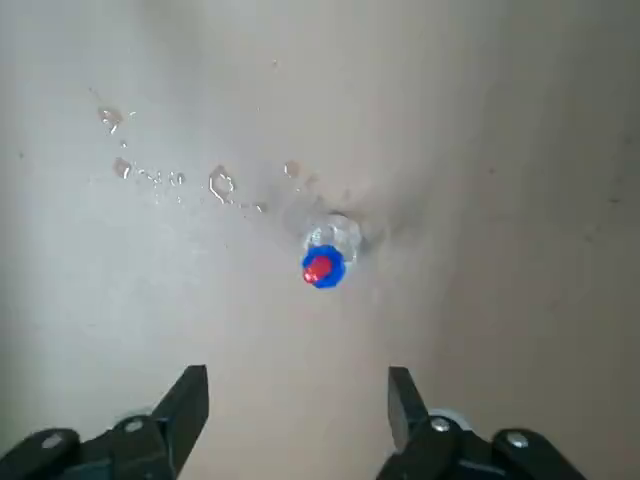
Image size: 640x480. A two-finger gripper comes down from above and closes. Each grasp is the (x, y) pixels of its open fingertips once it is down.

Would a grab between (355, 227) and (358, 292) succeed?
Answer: No

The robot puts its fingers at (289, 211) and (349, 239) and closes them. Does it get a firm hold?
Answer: No

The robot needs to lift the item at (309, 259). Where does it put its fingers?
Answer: [[296, 246], [356, 273]]

